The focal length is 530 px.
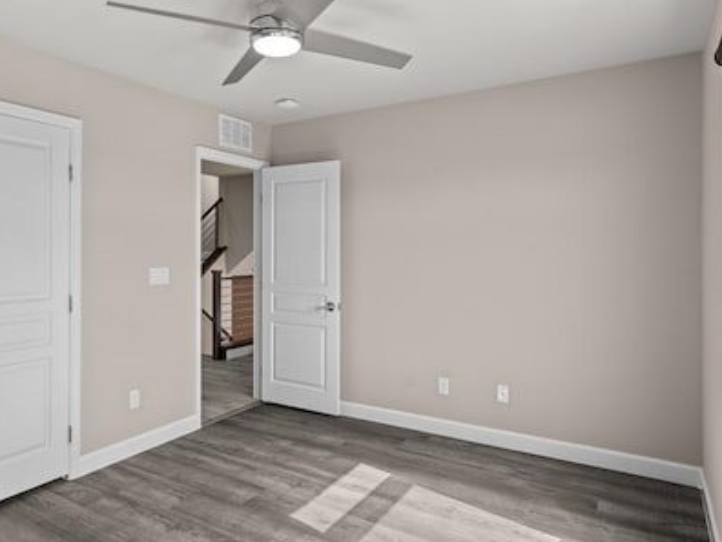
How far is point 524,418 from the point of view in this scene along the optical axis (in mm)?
3885

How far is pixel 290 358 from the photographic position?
474 cm

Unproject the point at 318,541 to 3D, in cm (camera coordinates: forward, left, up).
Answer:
(260, 22, -132)

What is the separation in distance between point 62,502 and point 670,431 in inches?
142

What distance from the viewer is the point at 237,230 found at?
7671 mm

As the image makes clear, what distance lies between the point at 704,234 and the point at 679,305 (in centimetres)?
48

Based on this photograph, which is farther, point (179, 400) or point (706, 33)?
point (179, 400)

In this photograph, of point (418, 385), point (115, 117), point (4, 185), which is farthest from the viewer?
point (418, 385)

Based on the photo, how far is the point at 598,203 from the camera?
360cm

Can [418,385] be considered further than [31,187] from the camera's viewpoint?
Yes

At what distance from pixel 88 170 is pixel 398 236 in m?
2.34

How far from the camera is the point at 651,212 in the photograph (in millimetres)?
3468

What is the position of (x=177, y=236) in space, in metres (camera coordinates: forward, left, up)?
(3.90, 1.41, 0.26)

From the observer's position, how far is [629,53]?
3.33 metres

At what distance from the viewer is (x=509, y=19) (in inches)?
109

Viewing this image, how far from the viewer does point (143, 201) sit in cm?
360

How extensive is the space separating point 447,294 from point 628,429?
1423mm

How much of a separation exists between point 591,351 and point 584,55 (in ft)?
6.10

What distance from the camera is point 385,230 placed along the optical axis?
4348mm

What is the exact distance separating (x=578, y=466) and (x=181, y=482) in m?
2.56

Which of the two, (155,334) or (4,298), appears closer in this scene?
(4,298)

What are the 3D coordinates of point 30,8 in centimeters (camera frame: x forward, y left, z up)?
(239, 162, 128)

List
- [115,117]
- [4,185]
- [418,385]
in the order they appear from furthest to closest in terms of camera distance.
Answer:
[418,385] → [115,117] → [4,185]
